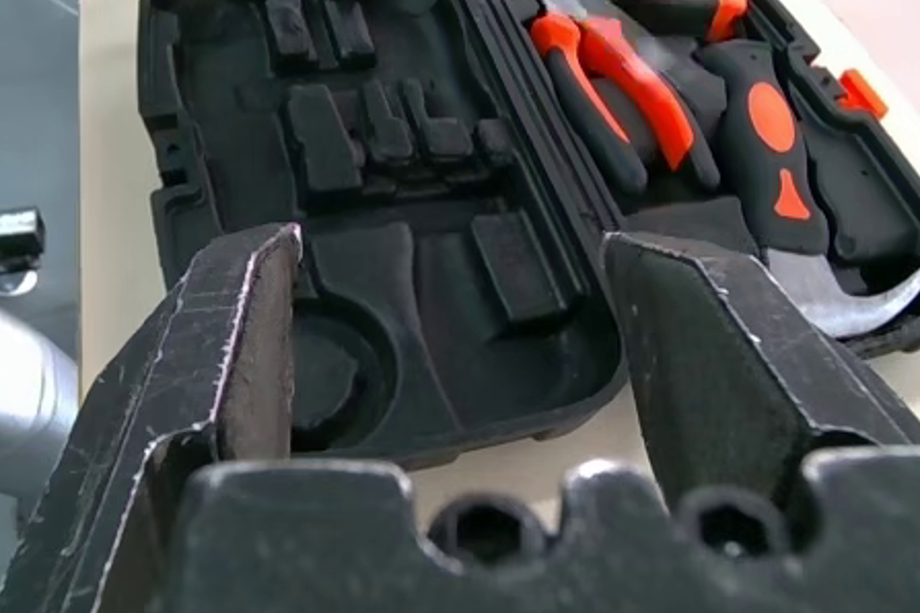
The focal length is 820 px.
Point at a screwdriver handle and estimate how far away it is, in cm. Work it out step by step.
Location: (762, 147)
Edges: (723, 162), (802, 139)
Apparent span = √((802 - 723)² + (162 - 139)²) = 82 px
Real span ≈ 3.4 cm
Depth = focal length × real span / apparent span = 820 × 3.4 / 82 = 34.0 cm
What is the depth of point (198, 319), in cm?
7.2
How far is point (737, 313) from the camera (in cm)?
7.3
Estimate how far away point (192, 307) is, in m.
0.074
